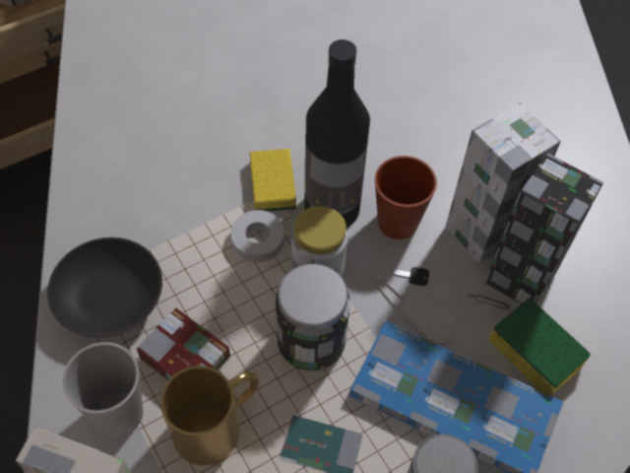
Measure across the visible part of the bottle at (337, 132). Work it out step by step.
Physical size ≈ 7.3 cm
Endpoints: (305, 129), (368, 136)
Apparent size = √((368 − 305)² + (136 − 129)²) = 63 px
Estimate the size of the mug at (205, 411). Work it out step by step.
Physical size ≈ 8.7 cm
Endpoints: (162, 395), (238, 423)
Apparent size = √((238 − 162)² + (423 − 395)²) = 81 px
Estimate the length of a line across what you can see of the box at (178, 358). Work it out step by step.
Physical size ≈ 7.4 cm
Endpoints: (164, 376), (203, 327)
Apparent size = √((203 − 164)² + (376 − 327)²) = 63 px
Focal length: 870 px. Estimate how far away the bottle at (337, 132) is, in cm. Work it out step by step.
Distance from the camera = focal length × physical size ÷ apparent size = 870 × 7.3 ÷ 63 = 100.8 cm
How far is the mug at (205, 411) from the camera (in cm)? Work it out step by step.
Distance from the camera = focal length × physical size ÷ apparent size = 870 × 8.7 ÷ 81 = 93.4 cm
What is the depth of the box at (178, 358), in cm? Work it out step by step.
Distance from the camera = focal length × physical size ÷ apparent size = 870 × 7.4 ÷ 63 = 102.2 cm
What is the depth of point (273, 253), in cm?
112.0
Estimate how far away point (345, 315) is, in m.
0.97
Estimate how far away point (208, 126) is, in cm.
124.1
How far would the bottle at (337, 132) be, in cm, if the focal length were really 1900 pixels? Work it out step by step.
Distance from the camera = focal length × physical size ÷ apparent size = 1900 × 7.3 ÷ 63 = 220.2 cm
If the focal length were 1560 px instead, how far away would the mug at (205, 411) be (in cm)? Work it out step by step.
Distance from the camera = focal length × physical size ÷ apparent size = 1560 × 8.7 ÷ 81 = 167.6 cm
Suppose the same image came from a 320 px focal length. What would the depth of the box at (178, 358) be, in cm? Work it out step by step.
Distance from the camera = focal length × physical size ÷ apparent size = 320 × 7.4 ÷ 63 = 37.6 cm
